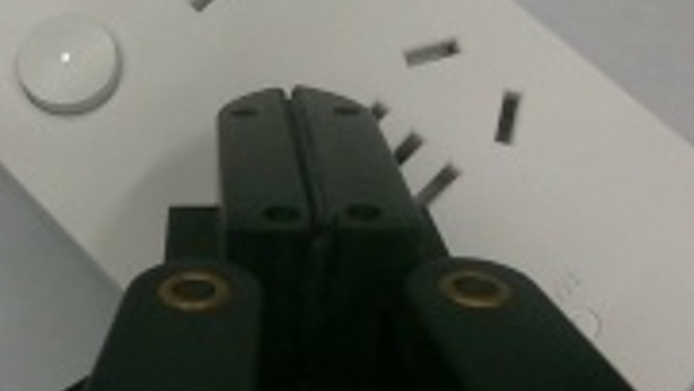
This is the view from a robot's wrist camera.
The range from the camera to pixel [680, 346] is 11 cm.
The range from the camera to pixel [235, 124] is 10 cm.
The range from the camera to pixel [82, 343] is 13 cm.
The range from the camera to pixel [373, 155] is 9 cm.
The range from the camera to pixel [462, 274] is 8 cm.
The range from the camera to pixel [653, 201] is 12 cm.
